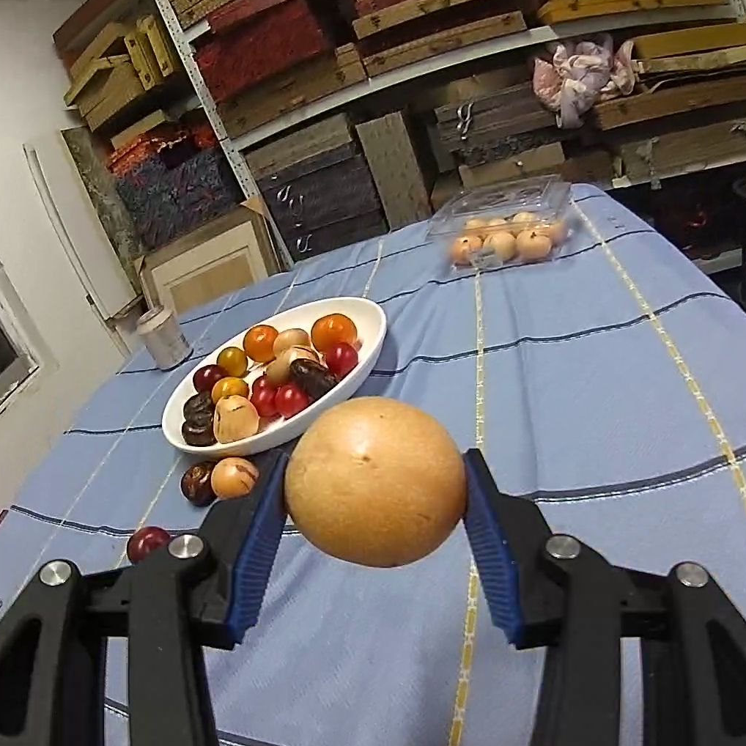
- object width the large tan round fruit: 4.3 cm
- measured depth of the large tan round fruit: 9.7 cm
